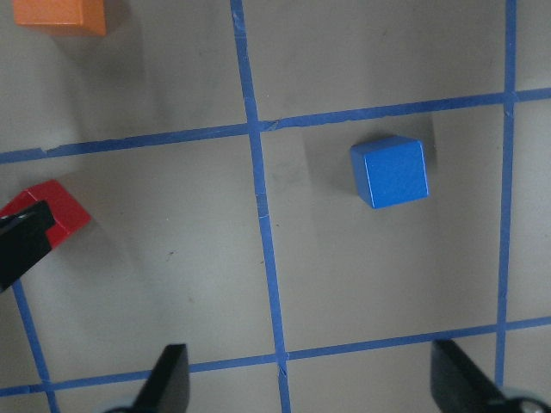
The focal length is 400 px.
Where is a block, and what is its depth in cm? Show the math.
Pixel: (389, 163)
Edge pixels: (355, 179), (424, 163)
Size in the image = √((424 - 355)² + (179 - 163)²) = 71 px
True size ≈ 6.1 cm
Depth = focal length · true size / size in the image = 400 · 6.1 / 71 = 34.4 cm
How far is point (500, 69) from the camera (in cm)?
36.3
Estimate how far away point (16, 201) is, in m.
0.320
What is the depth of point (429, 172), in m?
0.382
